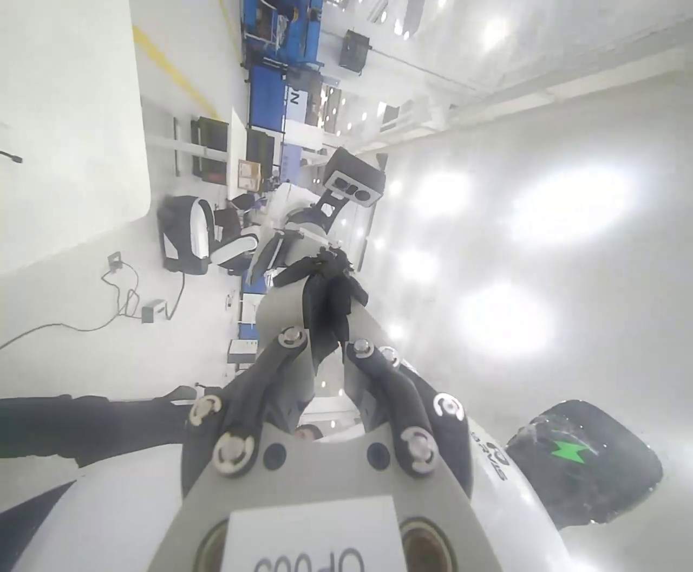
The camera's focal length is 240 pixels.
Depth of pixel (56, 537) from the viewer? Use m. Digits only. 0.22
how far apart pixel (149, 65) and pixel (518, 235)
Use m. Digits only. 4.55
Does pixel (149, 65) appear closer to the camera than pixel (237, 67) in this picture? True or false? True
